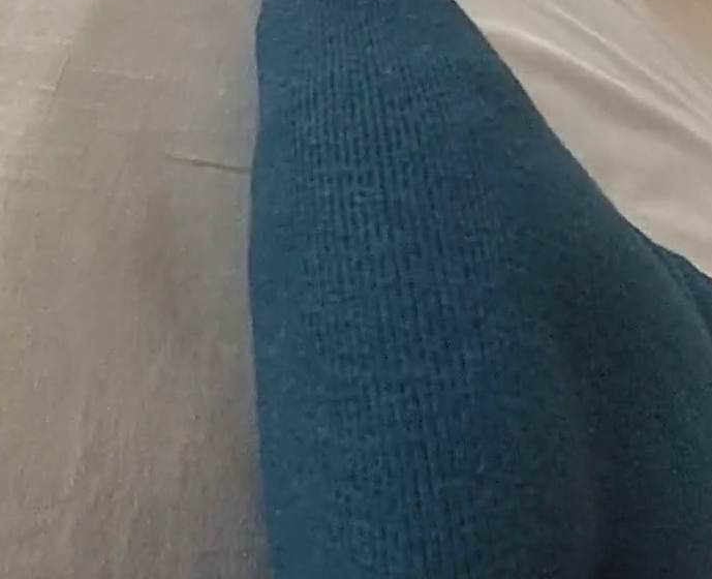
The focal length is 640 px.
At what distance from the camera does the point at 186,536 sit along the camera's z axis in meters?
0.109

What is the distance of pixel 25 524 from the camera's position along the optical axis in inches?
3.68

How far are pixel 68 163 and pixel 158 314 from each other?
1.66 inches

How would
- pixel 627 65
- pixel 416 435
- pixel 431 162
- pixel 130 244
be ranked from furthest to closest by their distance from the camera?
pixel 627 65 → pixel 130 244 → pixel 431 162 → pixel 416 435

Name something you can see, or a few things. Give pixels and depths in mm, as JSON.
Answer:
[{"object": "teal knit garment", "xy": [438, 392], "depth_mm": 89}]

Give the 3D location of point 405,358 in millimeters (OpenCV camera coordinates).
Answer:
(7, 10, 91)

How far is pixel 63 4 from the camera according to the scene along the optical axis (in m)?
0.150

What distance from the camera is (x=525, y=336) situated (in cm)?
9.8

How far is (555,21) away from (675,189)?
12.7cm

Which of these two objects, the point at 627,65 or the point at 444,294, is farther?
the point at 627,65

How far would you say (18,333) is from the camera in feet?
0.357

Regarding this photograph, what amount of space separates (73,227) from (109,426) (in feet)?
0.142

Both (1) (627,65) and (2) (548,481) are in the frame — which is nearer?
(2) (548,481)

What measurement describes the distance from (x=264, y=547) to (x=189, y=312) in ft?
0.167

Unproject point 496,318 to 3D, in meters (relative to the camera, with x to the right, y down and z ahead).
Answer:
(0.022, 0.004, 0.096)

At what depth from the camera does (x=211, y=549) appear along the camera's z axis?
0.361 feet

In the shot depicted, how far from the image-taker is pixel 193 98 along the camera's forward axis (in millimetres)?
160

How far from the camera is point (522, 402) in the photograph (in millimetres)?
91
